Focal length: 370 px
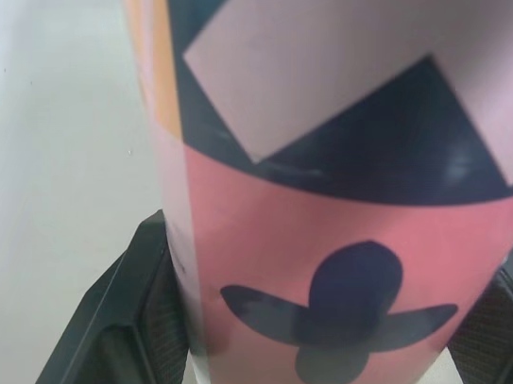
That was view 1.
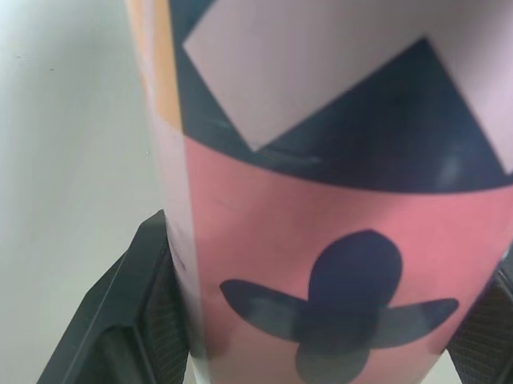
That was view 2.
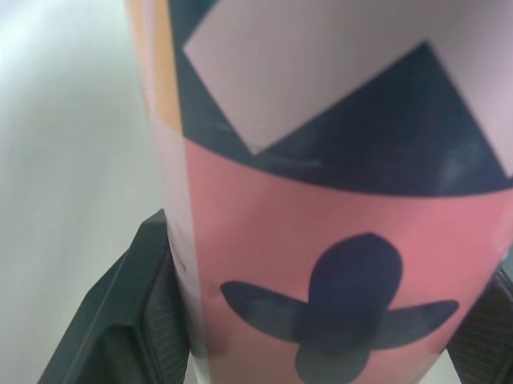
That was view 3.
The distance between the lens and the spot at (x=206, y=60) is 1.8 inches.
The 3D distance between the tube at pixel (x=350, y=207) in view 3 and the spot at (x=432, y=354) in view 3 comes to 1.4 inches.
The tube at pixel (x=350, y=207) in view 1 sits 1.9 inches from the camera.
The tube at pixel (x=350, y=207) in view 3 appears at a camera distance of 1.9 inches.
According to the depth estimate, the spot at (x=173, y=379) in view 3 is 2.6 inches from the camera.
